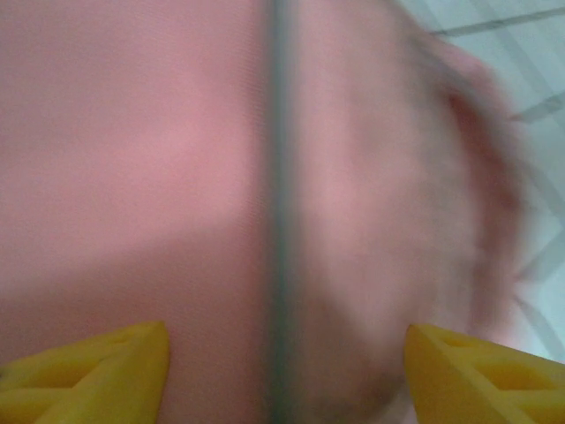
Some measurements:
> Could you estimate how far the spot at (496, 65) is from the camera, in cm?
31.7 centimeters
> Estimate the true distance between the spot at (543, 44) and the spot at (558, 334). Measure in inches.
12.3 inches
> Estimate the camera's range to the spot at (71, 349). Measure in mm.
73 millimeters
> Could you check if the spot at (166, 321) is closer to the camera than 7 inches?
Yes
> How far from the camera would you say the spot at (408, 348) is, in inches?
3.7 inches
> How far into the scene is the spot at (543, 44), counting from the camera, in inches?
14.5 inches
